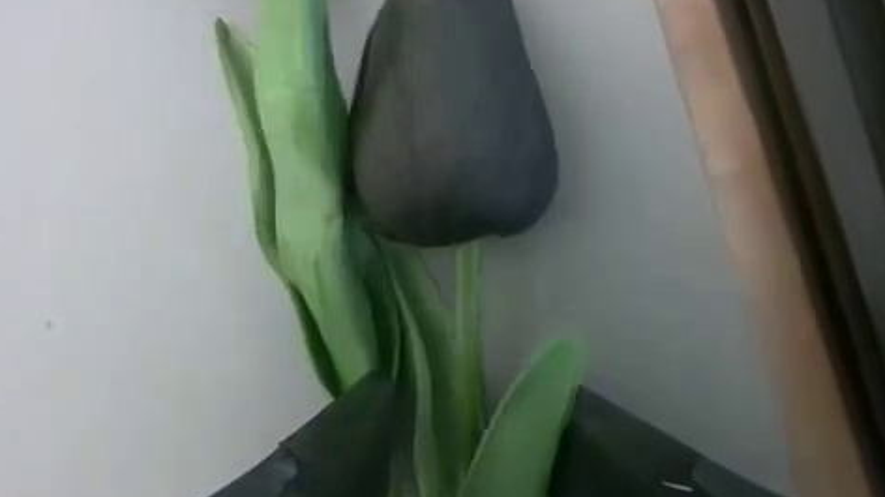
Q: For the hand to aim right at the black tulip @ (x=454, y=147), up or down according to its camera?
A: up
Q: I'd like the distance from the camera to the black tulip @ (x=454, y=147). (in cm)
A: 8.3
Q: Estimate the left/right move needed to align the gripper with the black tulip @ (x=454, y=147). (in cm) Count left as positive.
A: 0.5
